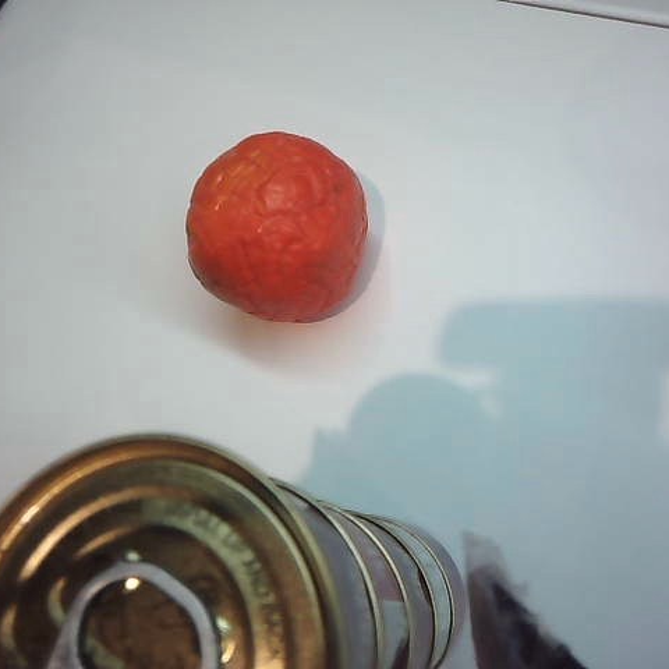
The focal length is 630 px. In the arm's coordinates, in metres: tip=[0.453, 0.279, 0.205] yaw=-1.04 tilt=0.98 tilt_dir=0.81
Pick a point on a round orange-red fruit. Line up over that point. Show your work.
Round orange-red fruit: at (276, 226)
Spot straight below the gripper: (221, 579)
Gap right in the image ≈ -0.030 m, after correcting for the viewing angle (in raw pixels, the point is right of the landing spot)
Gap up in the image ≈ 0.116 m
Image right, in the arm's axes = (cos(yaw), sin(yaw)) = (cos(-1.04), sin(-1.04)) = (0.506, -0.862)
Image up, in the arm's axes = (-sin(yaw), cos(yaw)) = (0.862, 0.506)
Move = gap right · image right + gap up · image up = -0.030 · (0.506, -0.862) + 0.116 · (0.862, 0.506) = (0.085, 0.085) m
New position = tip + move = (0.453, 0.279) + (0.085, 0.085) = (0.538, 0.364) m
Distance to move = √(0.085² + 0.085²) = 0.120 m
Lined up before the move (within 0.02 m)? 0.120 ≥ 0.02, so no
